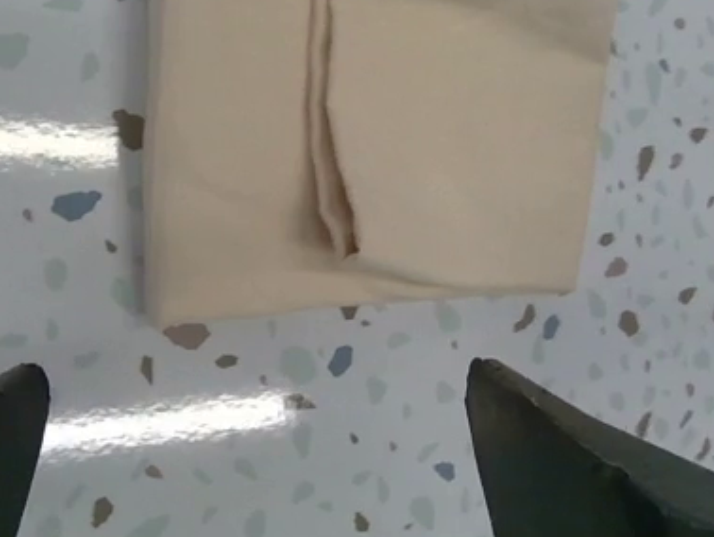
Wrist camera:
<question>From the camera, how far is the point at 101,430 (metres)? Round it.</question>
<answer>0.29 m</answer>
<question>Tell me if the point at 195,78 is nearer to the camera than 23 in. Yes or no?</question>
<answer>yes</answer>
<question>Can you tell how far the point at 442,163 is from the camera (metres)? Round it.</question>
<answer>0.35 m</answer>
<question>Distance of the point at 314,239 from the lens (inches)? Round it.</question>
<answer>12 in</answer>
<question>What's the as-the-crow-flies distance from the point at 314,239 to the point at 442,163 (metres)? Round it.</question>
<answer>0.08 m</answer>
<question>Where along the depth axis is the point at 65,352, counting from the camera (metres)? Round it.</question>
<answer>0.28 m</answer>
